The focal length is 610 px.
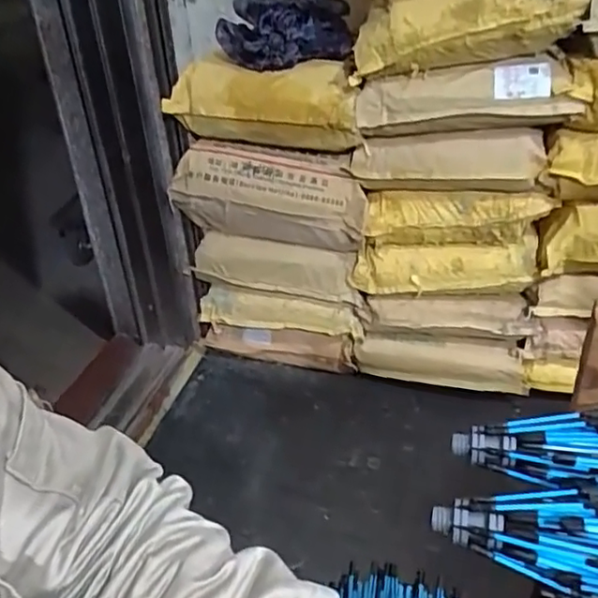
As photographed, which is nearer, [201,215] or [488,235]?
[488,235]

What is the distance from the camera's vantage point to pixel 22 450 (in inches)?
10.73

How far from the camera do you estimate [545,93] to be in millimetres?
1152

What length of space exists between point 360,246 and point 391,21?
47.4 cm

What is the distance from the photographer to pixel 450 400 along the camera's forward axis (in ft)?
4.844

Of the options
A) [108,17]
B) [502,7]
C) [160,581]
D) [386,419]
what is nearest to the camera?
[160,581]

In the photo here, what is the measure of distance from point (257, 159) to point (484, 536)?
113.7 cm

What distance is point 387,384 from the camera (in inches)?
60.31

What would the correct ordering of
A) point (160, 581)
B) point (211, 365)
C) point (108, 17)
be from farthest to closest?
point (211, 365) > point (108, 17) > point (160, 581)

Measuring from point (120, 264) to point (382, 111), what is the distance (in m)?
0.792

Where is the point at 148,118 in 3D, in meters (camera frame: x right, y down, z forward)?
(-0.331, -0.397, 1.352)

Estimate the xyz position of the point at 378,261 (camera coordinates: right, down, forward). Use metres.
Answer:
(0.183, -0.086, 1.422)

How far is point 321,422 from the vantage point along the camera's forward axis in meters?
1.459

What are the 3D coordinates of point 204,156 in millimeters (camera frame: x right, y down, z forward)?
(-211, -320, 1376)

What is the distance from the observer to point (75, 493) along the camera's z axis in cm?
28.2

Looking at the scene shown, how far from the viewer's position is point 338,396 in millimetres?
1502

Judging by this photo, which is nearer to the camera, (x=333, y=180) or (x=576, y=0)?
(x=576, y=0)

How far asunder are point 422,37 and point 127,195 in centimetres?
75.4

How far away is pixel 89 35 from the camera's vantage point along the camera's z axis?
49.59 inches

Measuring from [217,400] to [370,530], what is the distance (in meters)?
0.492

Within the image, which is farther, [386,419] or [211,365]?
[211,365]

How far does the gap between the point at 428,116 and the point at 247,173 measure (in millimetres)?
406

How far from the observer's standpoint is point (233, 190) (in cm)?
138.6
